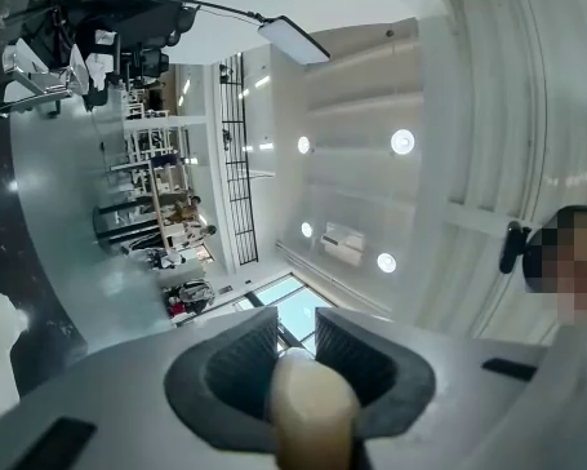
1. Relative to the camera, is the point at column 243, row 103 nearer than the point at column 456, row 75? Return a boolean.
False
2. How much more depth does the point at column 440, row 279 have than the point at column 463, row 142?
0.52 m
3. Of the two, the point at column 321, row 145 and the point at column 410, row 85, which is closest to the camera?
The point at column 410, row 85
4. Could you work out the distance between the point at column 243, row 103 and the point at column 463, row 142?
6.69 m
5. Quick one: depth of the point at column 343, row 129?
5.70 m
6. Any idea how far the point at column 440, row 279 is from the point at column 456, row 75?
1.76 m
